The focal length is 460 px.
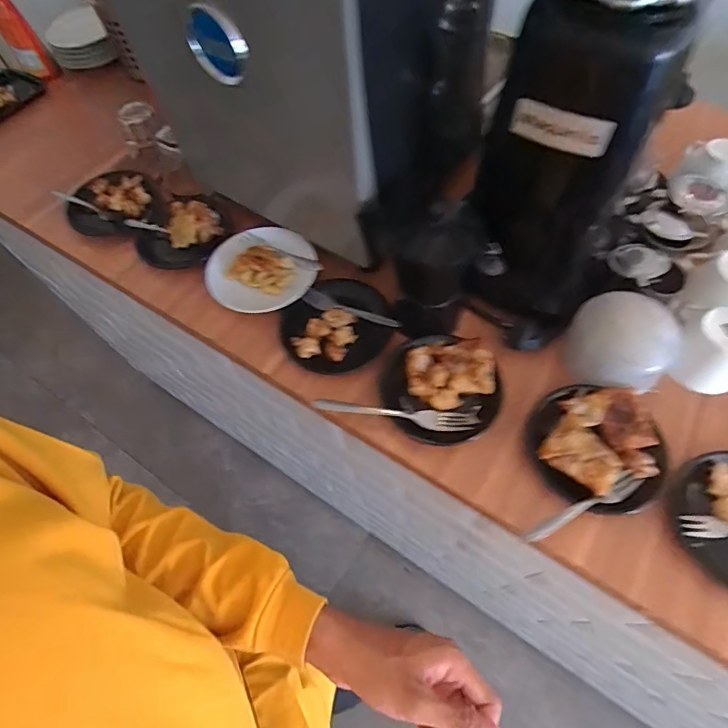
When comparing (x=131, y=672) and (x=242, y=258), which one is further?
(x=242, y=258)

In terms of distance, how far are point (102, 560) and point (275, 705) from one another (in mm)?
262

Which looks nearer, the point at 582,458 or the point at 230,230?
the point at 582,458

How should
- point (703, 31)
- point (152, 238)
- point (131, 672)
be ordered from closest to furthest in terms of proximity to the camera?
point (131, 672)
point (152, 238)
point (703, 31)

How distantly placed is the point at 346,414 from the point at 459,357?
151 mm

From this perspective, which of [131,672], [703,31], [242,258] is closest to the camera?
[131,672]

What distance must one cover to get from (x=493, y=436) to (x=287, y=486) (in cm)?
114.4

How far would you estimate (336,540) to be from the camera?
4.753ft

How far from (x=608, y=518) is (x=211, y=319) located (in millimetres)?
529

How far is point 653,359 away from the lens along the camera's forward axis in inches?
19.40

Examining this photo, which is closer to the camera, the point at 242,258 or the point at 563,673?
the point at 242,258

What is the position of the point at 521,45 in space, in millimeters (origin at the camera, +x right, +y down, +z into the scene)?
(136, -275, 397)

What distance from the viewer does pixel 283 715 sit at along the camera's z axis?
0.415m

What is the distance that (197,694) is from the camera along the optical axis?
0.291m

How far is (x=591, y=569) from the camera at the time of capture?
17.76 inches

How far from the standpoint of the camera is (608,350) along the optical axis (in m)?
0.515

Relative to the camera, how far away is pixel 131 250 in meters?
0.717

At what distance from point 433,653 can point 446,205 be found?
0.417 meters

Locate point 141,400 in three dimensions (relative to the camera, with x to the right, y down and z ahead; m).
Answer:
(-0.896, 0.149, 1.856)

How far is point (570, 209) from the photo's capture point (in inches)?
20.55

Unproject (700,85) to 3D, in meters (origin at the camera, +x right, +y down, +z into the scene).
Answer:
(1.049, -0.869, 1.437)

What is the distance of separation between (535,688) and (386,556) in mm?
493

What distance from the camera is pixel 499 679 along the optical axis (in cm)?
118.8
